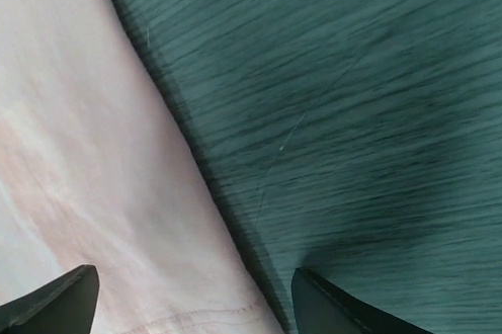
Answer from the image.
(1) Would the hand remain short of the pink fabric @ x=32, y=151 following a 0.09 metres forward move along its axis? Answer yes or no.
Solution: No.
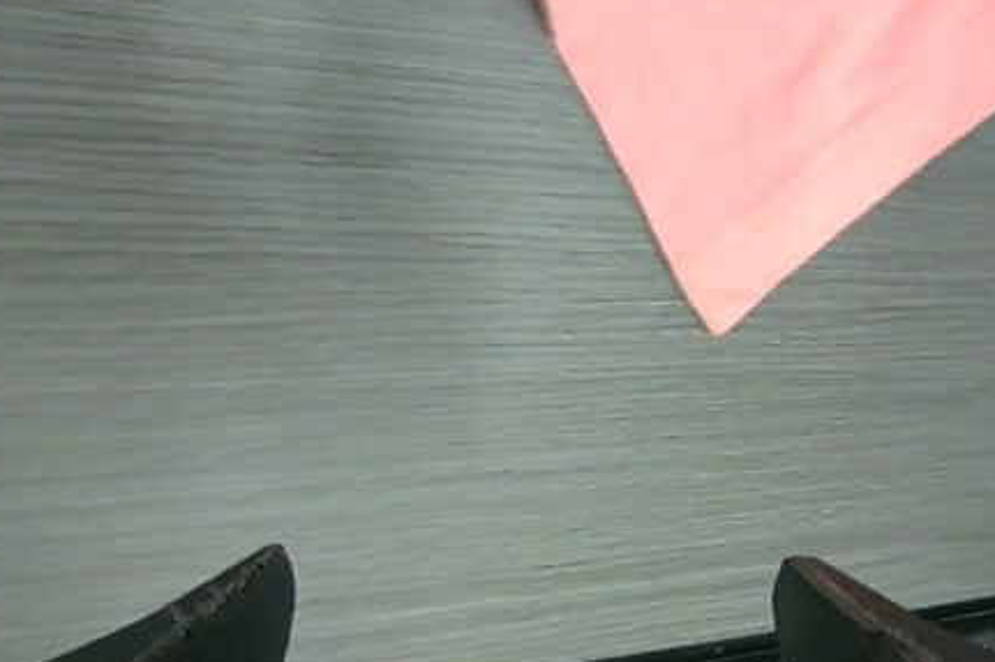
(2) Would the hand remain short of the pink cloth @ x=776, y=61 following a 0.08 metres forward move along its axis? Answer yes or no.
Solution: Yes.
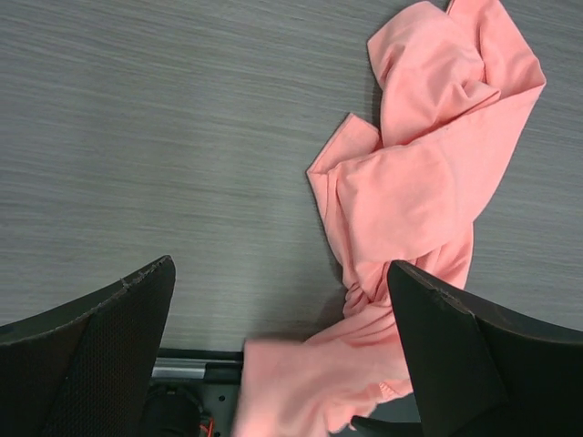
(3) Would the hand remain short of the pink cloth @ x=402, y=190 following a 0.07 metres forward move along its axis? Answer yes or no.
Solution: Yes.
